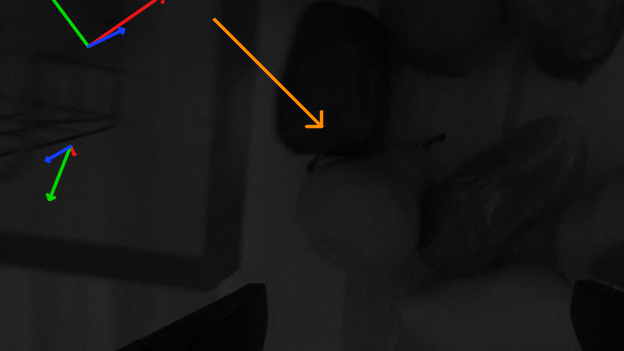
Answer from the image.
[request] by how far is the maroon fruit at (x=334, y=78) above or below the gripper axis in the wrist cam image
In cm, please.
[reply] 4.7 centimeters up
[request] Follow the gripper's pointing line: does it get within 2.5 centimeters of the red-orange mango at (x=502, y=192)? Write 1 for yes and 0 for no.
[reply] 0
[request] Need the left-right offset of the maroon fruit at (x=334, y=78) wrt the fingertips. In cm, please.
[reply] 3.3 centimeters left
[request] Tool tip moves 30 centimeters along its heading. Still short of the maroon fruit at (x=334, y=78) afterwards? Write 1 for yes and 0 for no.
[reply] 0
